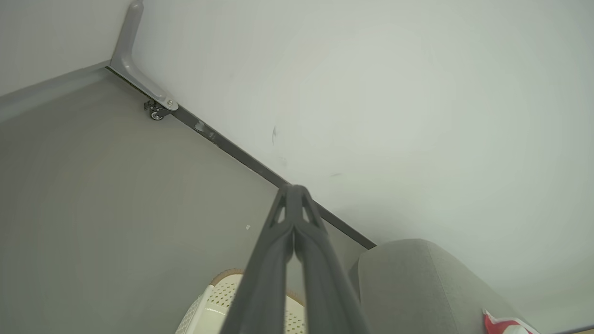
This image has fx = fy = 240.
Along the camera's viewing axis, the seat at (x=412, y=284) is fifty-eight centimetres out.
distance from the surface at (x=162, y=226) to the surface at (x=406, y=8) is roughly seventy-five centimetres
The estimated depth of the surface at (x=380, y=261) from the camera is sixty-nine centimetres.
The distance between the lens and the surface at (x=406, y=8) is fifty-two centimetres.
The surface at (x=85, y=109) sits fifty-six centimetres from the camera.
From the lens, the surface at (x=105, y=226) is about forty-five centimetres away.
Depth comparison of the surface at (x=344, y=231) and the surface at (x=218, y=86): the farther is the surface at (x=344, y=231).
